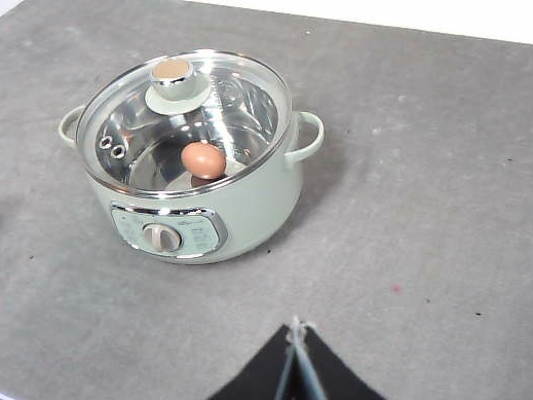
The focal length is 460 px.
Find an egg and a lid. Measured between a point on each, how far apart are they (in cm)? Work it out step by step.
Egg: pixel (203, 158), depth ≈ 51.7 cm
Lid: pixel (220, 102), depth ≈ 56.4 cm
Gap in the image plane ≈ 7.8 cm
Depth gap = 56.4 - 51.7 = 4.7 cm
Total distance = √(gap in the image plane² + depth gap²) = √(7.8² + 4.7²) = 9.1 cm
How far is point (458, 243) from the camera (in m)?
0.55
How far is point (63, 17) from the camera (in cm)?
91.1
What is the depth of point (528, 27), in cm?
74.2
